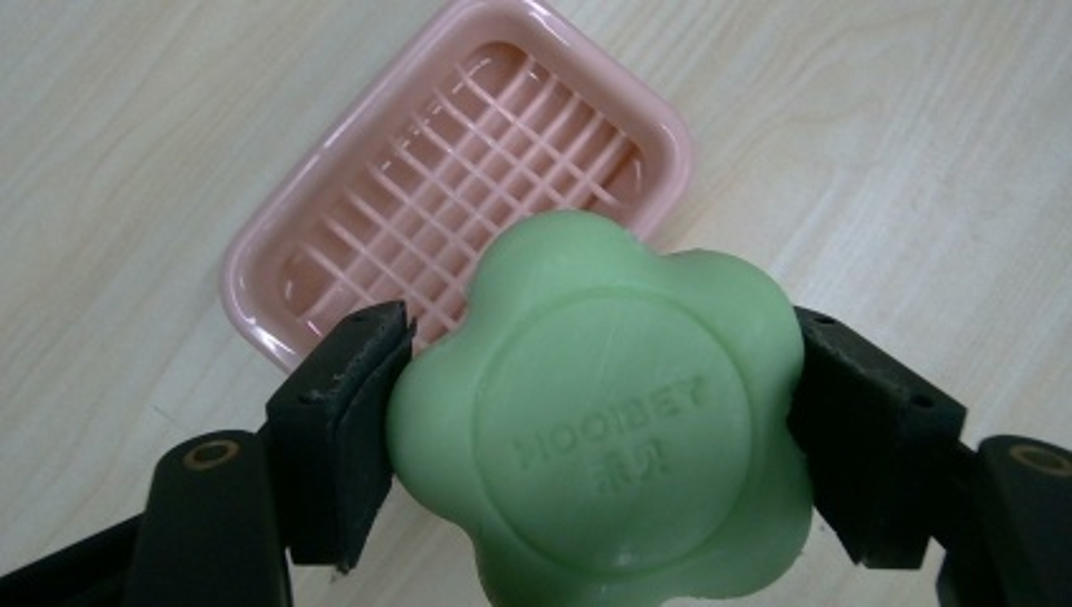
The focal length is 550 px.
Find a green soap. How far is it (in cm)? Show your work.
Position in the image: (590, 438)
Edges: (390, 409), (787, 409)
Size in the image = 787 - 390 = 397 px
Actual size ~ 5.8 cm
Depth = focal length * actual size / size in the image = 550 * 5.8 / 397 = 8.0 cm
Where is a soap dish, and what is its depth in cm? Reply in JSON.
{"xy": [504, 130], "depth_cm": 17.2}
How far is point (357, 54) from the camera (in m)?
0.181
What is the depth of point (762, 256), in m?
0.182
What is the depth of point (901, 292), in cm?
18.4
